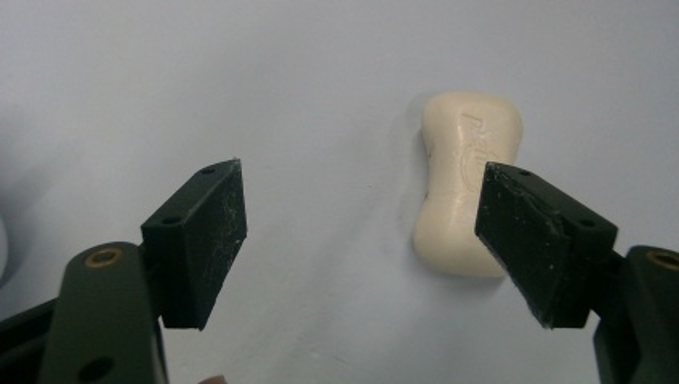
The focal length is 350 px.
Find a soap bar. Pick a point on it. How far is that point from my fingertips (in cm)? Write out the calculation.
Where the fingertips would meet: pixel (355, 177), depth ≈ 10.8 cm
Soap bar: pixel (473, 125), depth ≈ 16.7 cm
Forward = object depth - fingertip depth = 16.7 - 10.8 = 5.9 cm
Right of the fingertips ≈ 6.0 cm
Down from the fingertips ≈ -2.8 cm
Total distance = sqrt(forward^2 + right^2 + down^2) = sqrt(5.9^2 + 6.0^2 + (-2.8)^2) = 8.9 cm
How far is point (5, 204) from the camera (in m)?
0.19
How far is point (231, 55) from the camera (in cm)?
21.3
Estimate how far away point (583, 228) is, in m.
0.07
